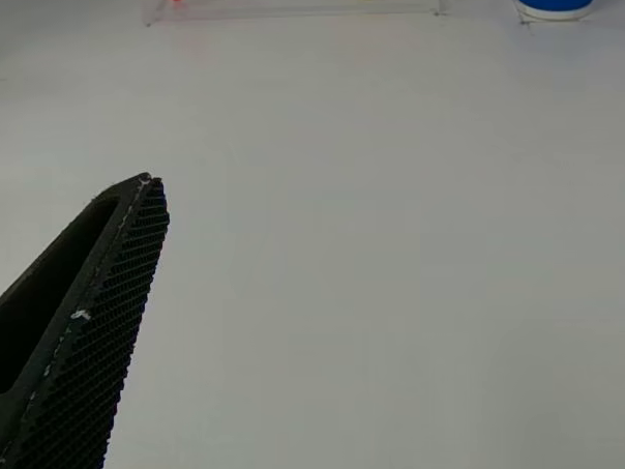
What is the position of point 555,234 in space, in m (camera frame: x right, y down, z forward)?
(0.118, 0.000, 0.319)

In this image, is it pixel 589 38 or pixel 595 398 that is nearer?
pixel 595 398

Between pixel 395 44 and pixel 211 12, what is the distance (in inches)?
6.21

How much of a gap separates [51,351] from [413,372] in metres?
0.196

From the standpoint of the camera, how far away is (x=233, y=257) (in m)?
0.325

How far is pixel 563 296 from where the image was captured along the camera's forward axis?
28.8 centimetres

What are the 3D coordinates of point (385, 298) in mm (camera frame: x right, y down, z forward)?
(33, 28, 297)

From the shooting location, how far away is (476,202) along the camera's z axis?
0.343m

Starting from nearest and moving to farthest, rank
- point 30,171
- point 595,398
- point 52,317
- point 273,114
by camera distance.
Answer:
point 52,317
point 595,398
point 30,171
point 273,114

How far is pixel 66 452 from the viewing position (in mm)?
86

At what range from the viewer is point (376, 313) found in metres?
0.291

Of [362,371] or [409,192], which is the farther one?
[409,192]

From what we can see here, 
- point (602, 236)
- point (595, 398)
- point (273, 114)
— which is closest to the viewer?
point (595, 398)

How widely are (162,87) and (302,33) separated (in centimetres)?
11.9

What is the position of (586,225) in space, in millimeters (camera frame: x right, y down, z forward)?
(135, -5, 323)

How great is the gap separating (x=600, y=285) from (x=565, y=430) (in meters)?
0.080

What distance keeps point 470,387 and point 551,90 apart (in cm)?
24.4

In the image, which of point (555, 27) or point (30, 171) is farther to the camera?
point (555, 27)

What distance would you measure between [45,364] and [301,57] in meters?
0.422

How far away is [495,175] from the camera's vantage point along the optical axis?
360 mm

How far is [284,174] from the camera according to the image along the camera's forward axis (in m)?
0.373

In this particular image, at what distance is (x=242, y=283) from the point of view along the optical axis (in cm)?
31.1

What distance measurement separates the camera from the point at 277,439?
0.248 metres
